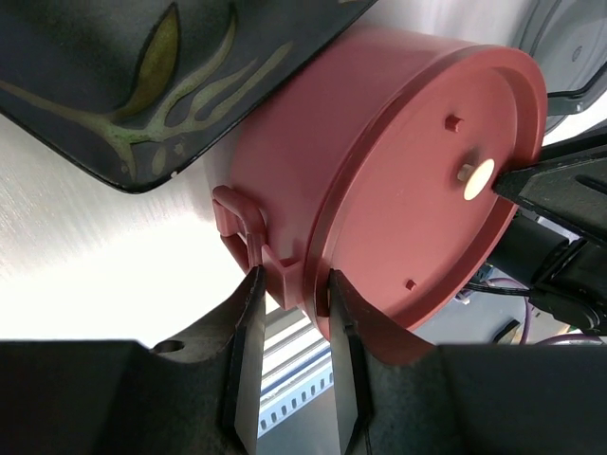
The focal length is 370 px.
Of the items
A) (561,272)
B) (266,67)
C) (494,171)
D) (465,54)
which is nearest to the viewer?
(465,54)

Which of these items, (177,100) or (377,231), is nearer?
(177,100)

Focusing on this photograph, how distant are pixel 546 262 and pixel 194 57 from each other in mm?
356

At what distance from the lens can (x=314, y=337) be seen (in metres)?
0.31

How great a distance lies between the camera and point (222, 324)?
8.8cm

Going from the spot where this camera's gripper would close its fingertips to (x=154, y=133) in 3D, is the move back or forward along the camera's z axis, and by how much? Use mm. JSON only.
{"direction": "back", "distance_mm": 20}

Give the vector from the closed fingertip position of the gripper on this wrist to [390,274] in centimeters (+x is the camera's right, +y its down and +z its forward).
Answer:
(4.4, 0.2, 3.2)

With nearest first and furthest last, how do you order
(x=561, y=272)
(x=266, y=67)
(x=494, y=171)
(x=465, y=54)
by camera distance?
(x=465, y=54)
(x=266, y=67)
(x=494, y=171)
(x=561, y=272)

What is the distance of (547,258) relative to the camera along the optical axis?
34.7 centimetres

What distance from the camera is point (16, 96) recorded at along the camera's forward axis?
100 millimetres

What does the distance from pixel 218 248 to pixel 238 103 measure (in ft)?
0.28

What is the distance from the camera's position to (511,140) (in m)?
0.18

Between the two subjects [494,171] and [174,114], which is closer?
[174,114]

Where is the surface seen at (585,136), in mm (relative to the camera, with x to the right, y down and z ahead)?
(152, -51, 197)

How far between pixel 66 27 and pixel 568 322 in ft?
1.32

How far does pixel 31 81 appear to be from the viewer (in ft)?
0.34

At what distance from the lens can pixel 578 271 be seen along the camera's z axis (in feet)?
1.05

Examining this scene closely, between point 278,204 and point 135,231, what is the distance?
7.2cm

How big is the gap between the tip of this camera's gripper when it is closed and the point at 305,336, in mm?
162

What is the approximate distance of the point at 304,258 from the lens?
0.426 feet

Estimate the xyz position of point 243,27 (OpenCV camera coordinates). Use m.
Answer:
(-0.023, -0.076, 0.136)

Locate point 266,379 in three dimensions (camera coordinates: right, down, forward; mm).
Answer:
(-31, 119, 296)

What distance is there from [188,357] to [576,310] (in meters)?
0.37

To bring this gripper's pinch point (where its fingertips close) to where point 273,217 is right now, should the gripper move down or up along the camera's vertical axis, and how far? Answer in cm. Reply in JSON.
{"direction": "up", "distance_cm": 2.4}

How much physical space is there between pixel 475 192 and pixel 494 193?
0.117 ft

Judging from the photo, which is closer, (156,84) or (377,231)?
(156,84)

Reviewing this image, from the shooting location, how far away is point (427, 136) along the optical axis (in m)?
0.14
